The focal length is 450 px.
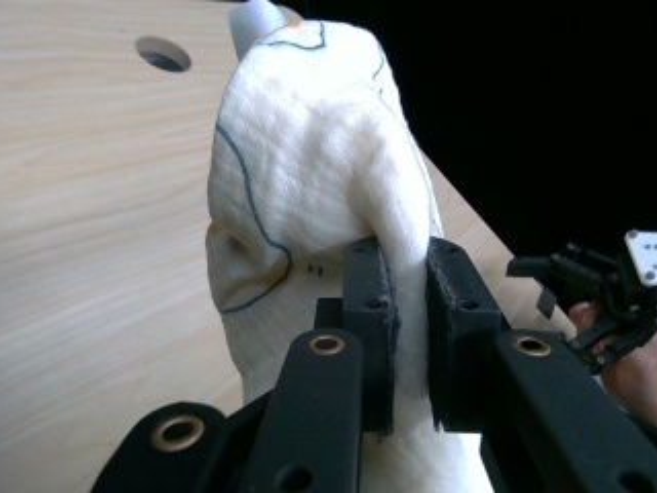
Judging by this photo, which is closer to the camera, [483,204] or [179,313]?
[179,313]

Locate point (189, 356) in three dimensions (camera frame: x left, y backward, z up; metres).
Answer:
(0.085, -0.282, -0.068)

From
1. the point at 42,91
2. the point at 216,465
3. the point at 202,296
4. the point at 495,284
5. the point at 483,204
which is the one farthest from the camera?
the point at 483,204

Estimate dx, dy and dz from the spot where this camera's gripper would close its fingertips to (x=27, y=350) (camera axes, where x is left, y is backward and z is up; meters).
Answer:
(0.176, -0.133, -0.048)

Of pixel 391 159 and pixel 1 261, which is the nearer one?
pixel 391 159

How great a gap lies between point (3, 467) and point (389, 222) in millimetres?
227

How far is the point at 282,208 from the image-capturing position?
0.106m

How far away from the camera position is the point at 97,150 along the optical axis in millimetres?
335

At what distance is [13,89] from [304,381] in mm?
372

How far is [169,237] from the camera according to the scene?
323mm

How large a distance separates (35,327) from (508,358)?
10.41 inches

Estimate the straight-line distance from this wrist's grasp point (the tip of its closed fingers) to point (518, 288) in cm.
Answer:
44.3

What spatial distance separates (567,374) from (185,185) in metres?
0.336

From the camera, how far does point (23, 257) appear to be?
0.270 meters

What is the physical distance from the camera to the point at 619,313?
370 millimetres

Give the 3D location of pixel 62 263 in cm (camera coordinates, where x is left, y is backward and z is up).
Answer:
(15.9, -27.8, -1.1)

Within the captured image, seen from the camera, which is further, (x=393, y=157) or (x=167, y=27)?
(x=167, y=27)

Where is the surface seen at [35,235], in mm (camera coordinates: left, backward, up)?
(176, -280, 7)

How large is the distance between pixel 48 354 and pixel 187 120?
0.229 m

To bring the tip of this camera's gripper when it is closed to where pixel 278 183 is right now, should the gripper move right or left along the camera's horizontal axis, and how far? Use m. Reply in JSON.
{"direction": "left", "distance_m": 0.030}

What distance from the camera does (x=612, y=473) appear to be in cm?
4.5

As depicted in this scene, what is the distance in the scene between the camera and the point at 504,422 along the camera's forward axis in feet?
0.223

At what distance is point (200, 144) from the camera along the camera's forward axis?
38.9 centimetres

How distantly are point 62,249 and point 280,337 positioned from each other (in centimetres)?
21.9

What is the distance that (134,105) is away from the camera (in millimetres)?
378

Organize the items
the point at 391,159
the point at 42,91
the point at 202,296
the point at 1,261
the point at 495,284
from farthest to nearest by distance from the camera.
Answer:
the point at 495,284 > the point at 42,91 > the point at 202,296 > the point at 1,261 > the point at 391,159

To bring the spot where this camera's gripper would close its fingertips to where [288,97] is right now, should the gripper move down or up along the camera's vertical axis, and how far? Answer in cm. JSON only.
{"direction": "up", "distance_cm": 4.1}
